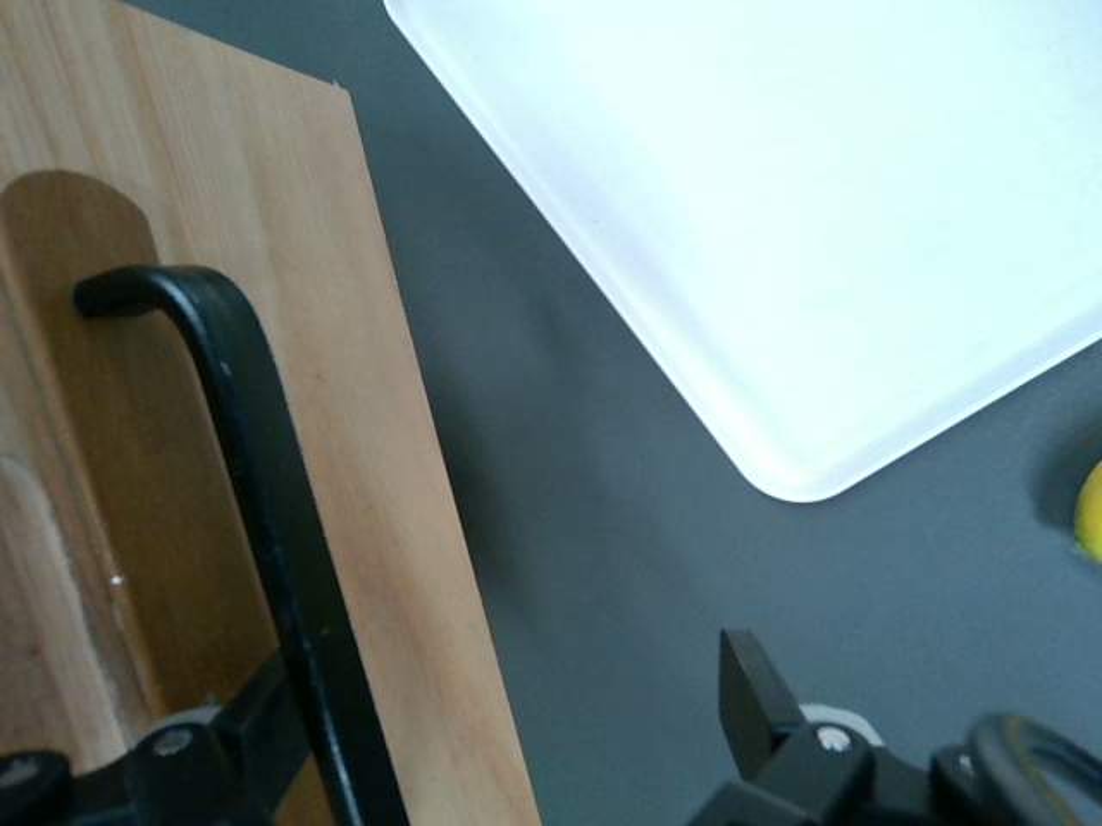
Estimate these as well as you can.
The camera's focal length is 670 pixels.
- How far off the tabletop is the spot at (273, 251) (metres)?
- Its height is 0.209 m.
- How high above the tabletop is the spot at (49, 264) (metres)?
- Its height is 0.272 m.
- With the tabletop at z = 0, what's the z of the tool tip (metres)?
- The tips are 0.230 m up.
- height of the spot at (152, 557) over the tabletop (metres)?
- It's 0.273 m up.
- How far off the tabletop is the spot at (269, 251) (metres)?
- It's 0.211 m up.
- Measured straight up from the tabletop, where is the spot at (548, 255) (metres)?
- Its height is 0.000 m.
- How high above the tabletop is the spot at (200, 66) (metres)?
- It's 0.214 m up.
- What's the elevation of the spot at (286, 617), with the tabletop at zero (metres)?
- It's 0.276 m up.
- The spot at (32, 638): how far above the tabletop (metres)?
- Its height is 0.291 m.
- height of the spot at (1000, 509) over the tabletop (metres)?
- Its height is 0.000 m.
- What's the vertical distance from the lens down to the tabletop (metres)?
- It's 0.354 m up.
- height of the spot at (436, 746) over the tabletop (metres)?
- Its height is 0.214 m.
